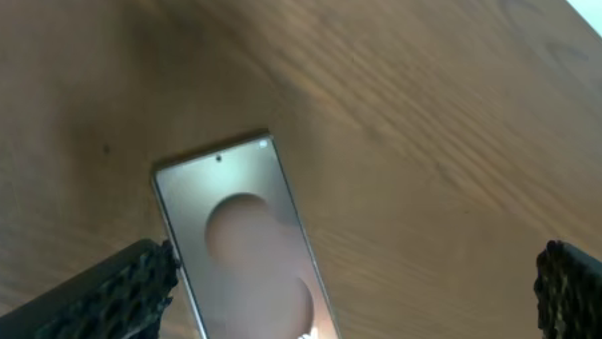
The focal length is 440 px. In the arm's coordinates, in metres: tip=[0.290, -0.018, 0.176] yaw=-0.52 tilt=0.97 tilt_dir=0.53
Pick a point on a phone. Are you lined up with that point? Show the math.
Phone: pixel (256, 294)
Going straight down, the gripper lands at: (153, 263)
Gap right in the image ≈ 0.059 m
Gap up in the image ≈ -0.016 m
Image right, in the arm's axes = (cos(yaw), sin(yaw)) = (cos(-0.52), sin(-0.52)) = (0.868, -0.497)
Image up, in the arm's axes = (-sin(yaw), cos(yaw)) = (0.497, 0.868)
Move = gap right × image right + gap up × image up = 0.059 × (0.868, -0.497) + (-0.016) × (0.497, 0.868) = (0.043, -0.043) m
Target = tip + move = (0.290, -0.018) + (0.043, -0.043) = (0.333, -0.061) m
Length of the move = √(0.043² + (-0.043)²) = 0.061 m
Lined up (within 0.02 m)? 0.061 ≥ 0.02, so no
